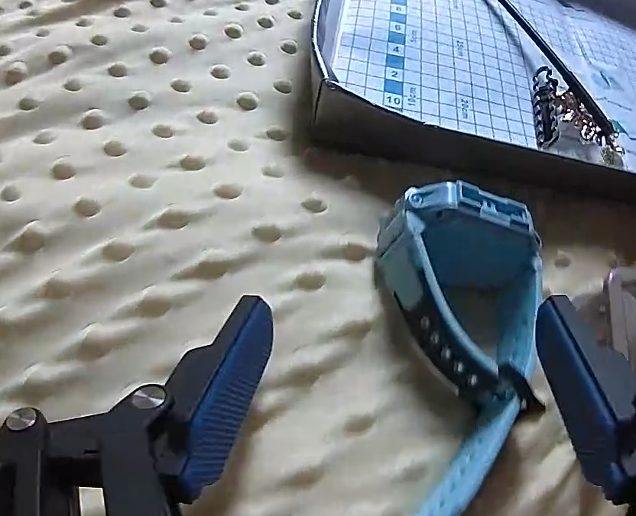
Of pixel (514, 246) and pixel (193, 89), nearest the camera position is pixel (514, 246).
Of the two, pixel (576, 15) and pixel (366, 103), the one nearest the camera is pixel (366, 103).
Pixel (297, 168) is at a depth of 17.7 centimetres.
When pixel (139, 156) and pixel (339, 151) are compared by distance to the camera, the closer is pixel (139, 156).
